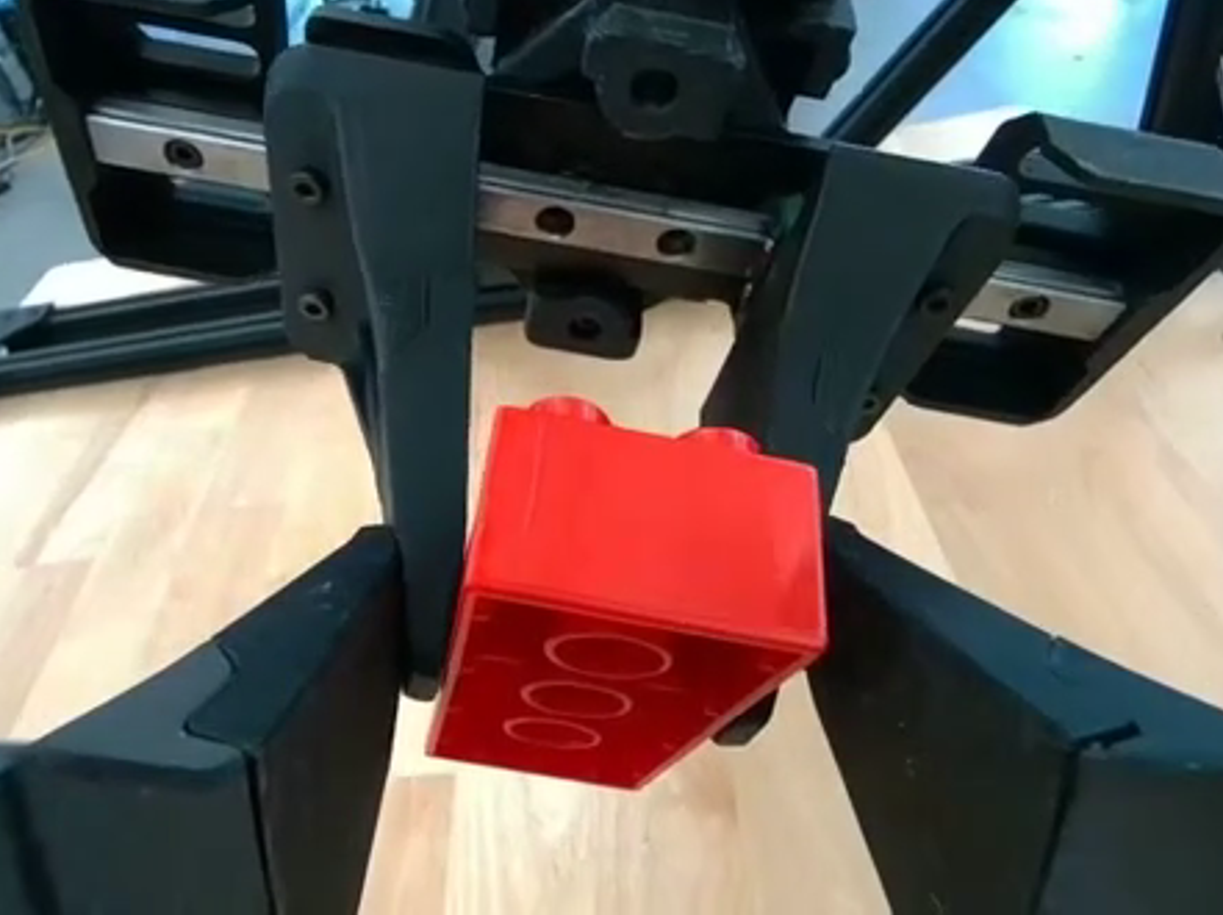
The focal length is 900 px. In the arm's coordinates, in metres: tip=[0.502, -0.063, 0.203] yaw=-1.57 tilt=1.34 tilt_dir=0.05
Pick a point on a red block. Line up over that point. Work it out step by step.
Red block: at (625, 591)
Going straight down, the gripper lands at: (598, 580)
Error right in the image: about 0.003 m
Error up in the image: about -0.017 m
Image right, in the arm's axes = (cos(yaw), sin(yaw)) = (cos(-1.57), sin(-1.57)) = (0.001, -1.000)
Image up, in the arm's axes = (-sin(yaw), cos(yaw)) = (1.000, 0.001)
Move = error right * image right + error up * image up = 0.003 * (0.001, -1.000) + (-0.017) * (1.000, 0.001) = (-0.017, -0.003) m
New position = tip + move = (0.502, -0.063) + (-0.017, -0.003) = (0.485, -0.066) m
Distance to move = sqrt((-0.017)^2 + (-0.003)^2) = 0.017 m
Lined up to begin with (within 0.02 m)? 0.017 < 0.02, so yes
